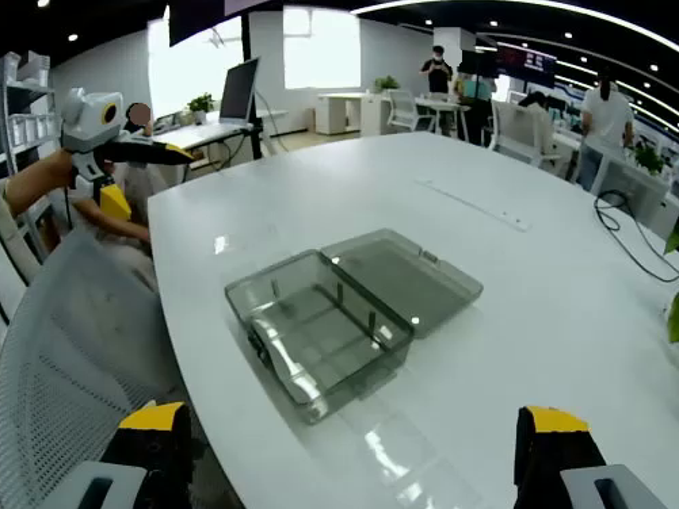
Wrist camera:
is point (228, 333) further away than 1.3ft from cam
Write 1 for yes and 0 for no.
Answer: 0
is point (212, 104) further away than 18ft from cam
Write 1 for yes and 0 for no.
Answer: 0
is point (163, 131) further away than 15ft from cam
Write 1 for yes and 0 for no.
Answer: 0
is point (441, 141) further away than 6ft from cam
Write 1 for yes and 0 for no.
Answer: 0
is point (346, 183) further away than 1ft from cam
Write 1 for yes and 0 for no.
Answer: 1
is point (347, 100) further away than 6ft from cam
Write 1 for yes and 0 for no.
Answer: 1
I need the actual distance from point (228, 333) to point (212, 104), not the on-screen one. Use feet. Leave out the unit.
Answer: 11.3
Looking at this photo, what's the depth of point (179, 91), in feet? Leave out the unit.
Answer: 11.5
